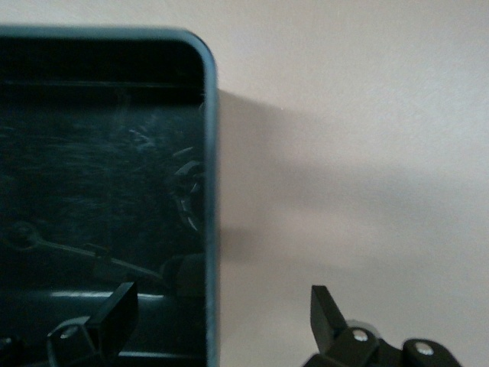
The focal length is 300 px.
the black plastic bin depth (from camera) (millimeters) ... 213
